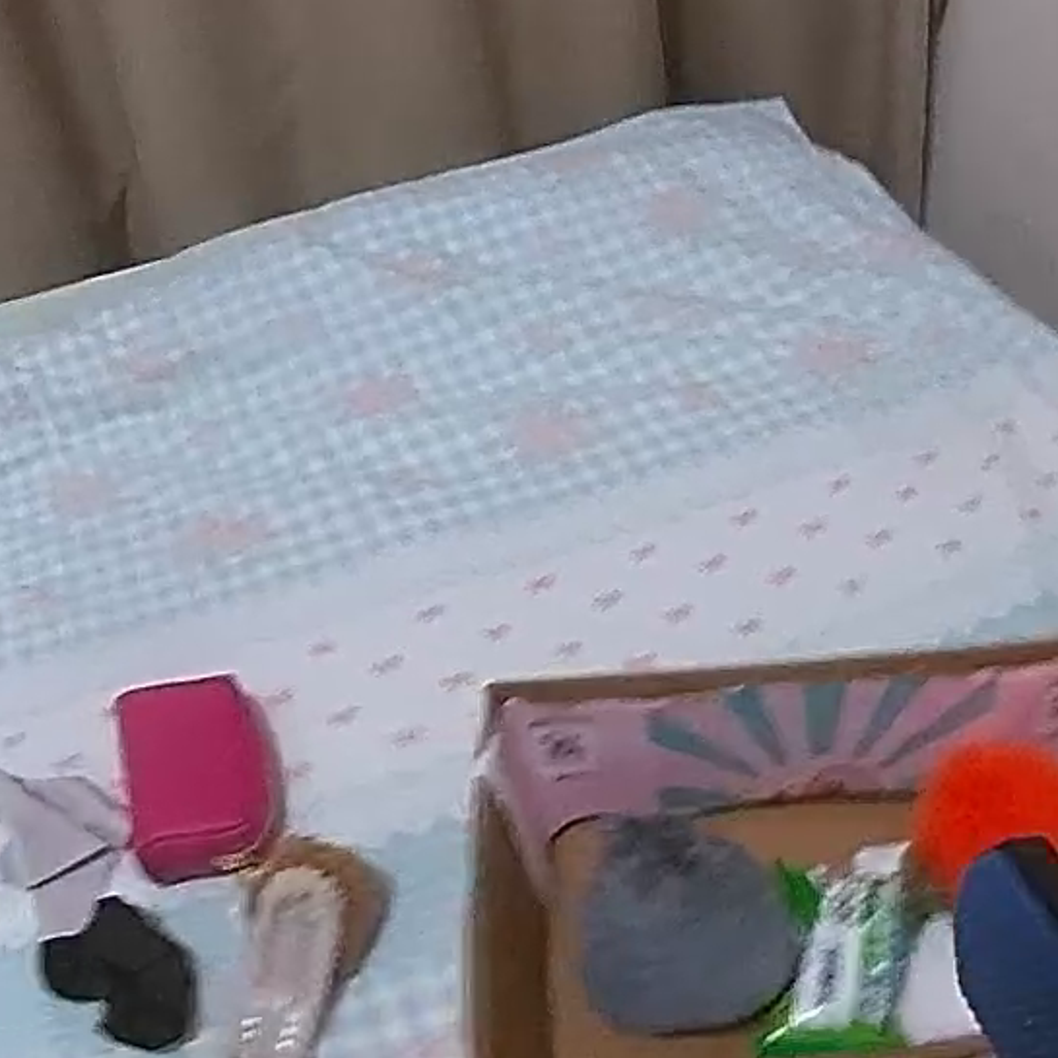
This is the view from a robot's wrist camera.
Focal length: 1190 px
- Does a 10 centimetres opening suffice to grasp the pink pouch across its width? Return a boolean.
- True
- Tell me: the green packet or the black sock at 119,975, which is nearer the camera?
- It looks like the green packet is nearer.
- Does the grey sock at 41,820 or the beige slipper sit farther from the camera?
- The grey sock lies farther out.
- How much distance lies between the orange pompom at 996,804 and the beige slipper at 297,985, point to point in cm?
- Estimated: 29.6 centimetres.
